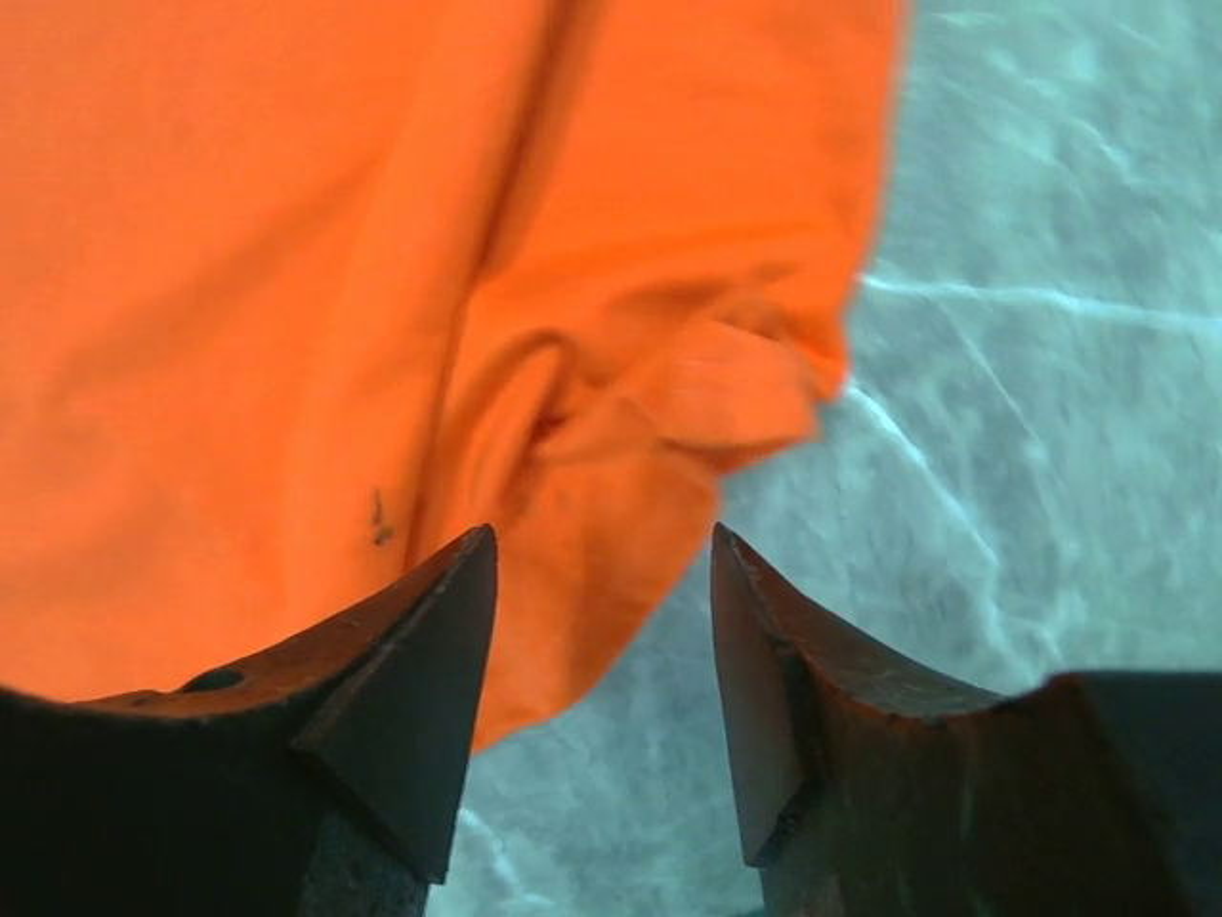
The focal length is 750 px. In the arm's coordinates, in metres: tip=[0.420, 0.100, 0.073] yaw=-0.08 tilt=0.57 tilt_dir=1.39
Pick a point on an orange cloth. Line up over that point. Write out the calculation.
Orange cloth: at (371, 277)
Going straight down, the gripper lands at: (595, 474)
Gap right in the image ≈ -0.055 m
Gap up in the image ≈ 0.049 m
Image right, in the arm's axes = (cos(yaw), sin(yaw)) = (cos(-0.08), sin(-0.08)) = (0.997, -0.080)
Image up, in the arm's axes = (-sin(yaw), cos(yaw)) = (0.080, 0.997)
Move = gap right × image right + gap up × image up = -0.055 × (0.997, -0.080) + 0.049 × (0.080, 0.997) = (-0.051, 0.053) m
Goal = tip + move = (0.420, 0.100) + (-0.051, 0.053) = (0.369, 0.153) m
Distance to move = √((-0.051)² + 0.053²) = 0.074 m
Lined up to begin with (within 0.02 m)? 0.074 ≥ 0.02, so no
